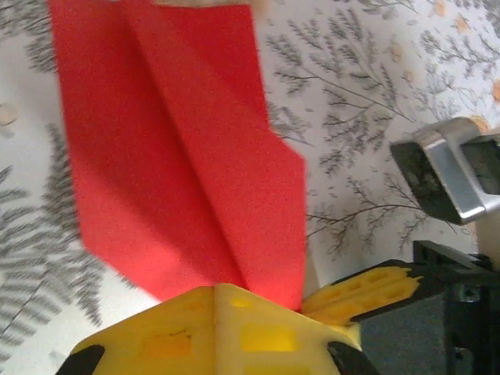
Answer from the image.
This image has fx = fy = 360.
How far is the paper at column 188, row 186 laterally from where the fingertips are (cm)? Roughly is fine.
Left: 1 cm.
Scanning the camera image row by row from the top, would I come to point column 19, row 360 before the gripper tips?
No.
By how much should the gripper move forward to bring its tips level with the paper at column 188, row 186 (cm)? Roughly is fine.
7 cm.
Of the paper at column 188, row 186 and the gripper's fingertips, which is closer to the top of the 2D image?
The paper at column 188, row 186.
